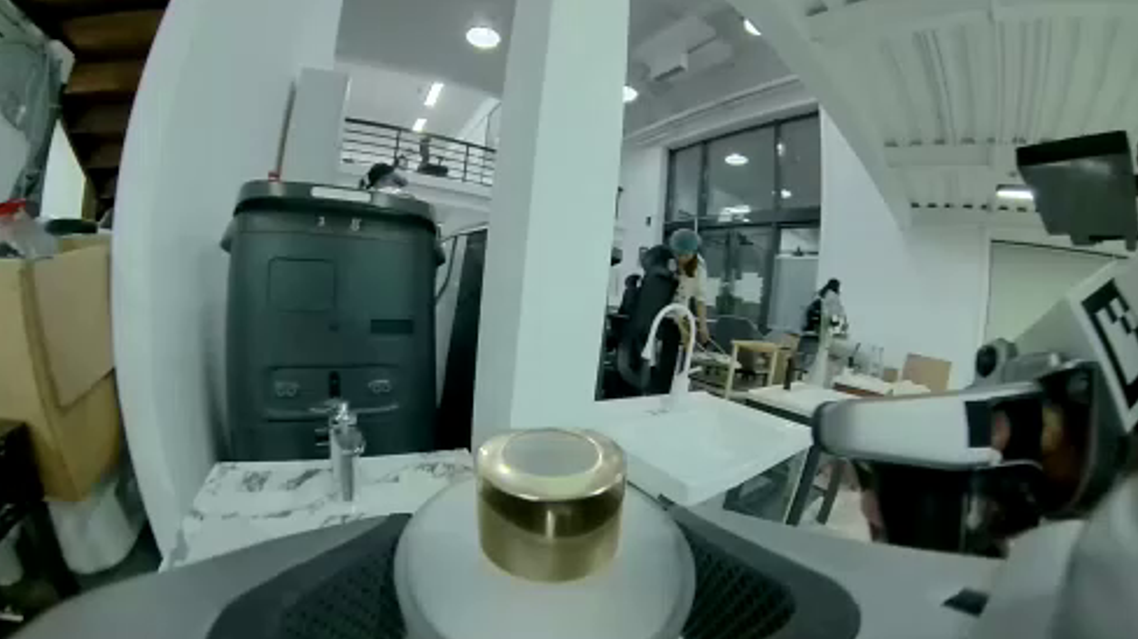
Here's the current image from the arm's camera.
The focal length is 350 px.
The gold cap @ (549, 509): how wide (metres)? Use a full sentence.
The estimated width of the gold cap @ (549, 509) is 0.029 m.
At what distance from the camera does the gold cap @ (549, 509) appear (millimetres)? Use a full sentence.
The gold cap @ (549, 509) lies at roughly 60 mm from the camera.
